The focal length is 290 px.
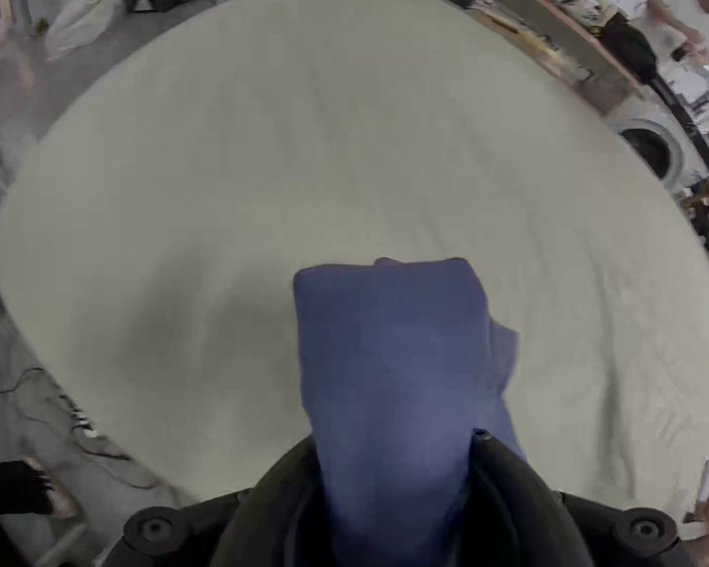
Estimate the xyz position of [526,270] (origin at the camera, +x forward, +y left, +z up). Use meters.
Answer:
(0.273, -0.184, 0.015)

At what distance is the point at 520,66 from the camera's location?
0.491 m

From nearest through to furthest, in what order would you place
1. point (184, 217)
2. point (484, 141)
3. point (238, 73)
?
point (184, 217), point (238, 73), point (484, 141)

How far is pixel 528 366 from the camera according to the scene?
24.3 cm

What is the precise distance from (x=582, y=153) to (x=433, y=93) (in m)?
0.350

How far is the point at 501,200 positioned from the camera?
293 mm

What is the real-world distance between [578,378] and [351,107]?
0.405 meters

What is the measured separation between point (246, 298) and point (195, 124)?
0.650 feet

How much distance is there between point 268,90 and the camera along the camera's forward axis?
0.886 ft

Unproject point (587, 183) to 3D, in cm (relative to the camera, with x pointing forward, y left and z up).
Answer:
(37.2, -40.1, 18.4)

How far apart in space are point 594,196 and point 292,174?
19.04 inches

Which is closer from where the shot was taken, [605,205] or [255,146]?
[255,146]

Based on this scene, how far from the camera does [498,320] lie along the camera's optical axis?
246mm

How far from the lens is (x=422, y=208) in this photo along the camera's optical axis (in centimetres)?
26.4

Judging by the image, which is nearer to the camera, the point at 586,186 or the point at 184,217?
the point at 184,217

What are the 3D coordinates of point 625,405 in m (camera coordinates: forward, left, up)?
(0.250, -0.366, -0.170)

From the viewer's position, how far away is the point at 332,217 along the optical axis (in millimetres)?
242

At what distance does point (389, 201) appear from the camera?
0.847 feet

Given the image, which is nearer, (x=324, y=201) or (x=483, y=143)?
(x=324, y=201)

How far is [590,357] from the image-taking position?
0.854ft

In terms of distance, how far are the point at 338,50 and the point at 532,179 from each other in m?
0.324

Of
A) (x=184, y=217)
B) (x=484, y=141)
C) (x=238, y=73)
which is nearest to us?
(x=184, y=217)

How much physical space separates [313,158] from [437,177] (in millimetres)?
128
